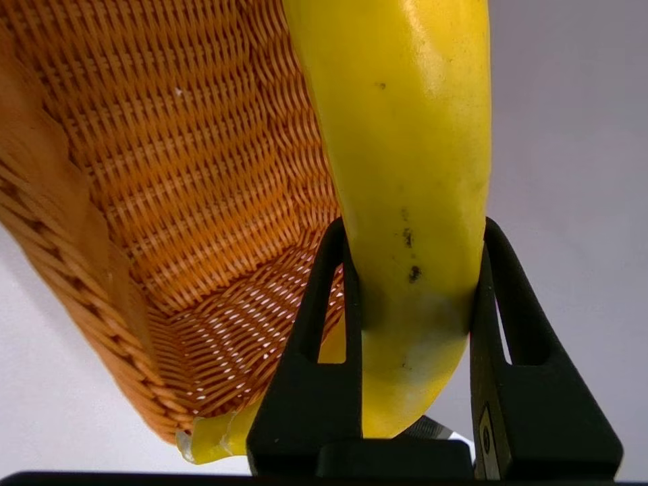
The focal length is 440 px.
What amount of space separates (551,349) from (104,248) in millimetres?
207

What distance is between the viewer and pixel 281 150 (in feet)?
1.02

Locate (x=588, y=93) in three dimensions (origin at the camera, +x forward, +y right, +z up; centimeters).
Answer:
(29.9, 19.3, 10.9)

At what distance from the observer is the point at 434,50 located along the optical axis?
2.76 inches

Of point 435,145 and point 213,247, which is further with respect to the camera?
point 213,247

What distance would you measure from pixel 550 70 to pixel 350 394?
32.2 cm

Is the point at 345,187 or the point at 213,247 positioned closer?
the point at 345,187

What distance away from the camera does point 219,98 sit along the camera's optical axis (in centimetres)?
28.0

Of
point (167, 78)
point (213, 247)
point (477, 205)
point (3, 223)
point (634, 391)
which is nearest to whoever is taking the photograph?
point (477, 205)

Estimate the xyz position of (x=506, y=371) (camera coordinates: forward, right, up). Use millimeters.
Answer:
(77, 33, -24)

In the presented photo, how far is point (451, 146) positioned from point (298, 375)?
0.167ft

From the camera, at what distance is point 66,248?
0.17 meters

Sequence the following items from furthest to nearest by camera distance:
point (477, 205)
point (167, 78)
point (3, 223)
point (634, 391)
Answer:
1. point (634, 391)
2. point (167, 78)
3. point (3, 223)
4. point (477, 205)

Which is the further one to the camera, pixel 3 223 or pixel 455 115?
pixel 3 223

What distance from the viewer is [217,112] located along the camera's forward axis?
0.28 metres

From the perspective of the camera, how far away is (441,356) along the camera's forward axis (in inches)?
4.49

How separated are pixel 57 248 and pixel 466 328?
14.8 centimetres

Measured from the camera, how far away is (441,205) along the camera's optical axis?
3.39 inches

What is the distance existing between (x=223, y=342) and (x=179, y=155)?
116mm

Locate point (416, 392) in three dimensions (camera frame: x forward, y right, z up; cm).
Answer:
(12.2, 2.7, -4.3)

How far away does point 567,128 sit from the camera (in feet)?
1.04

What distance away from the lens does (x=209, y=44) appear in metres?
0.27

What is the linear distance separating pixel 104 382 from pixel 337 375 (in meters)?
0.25
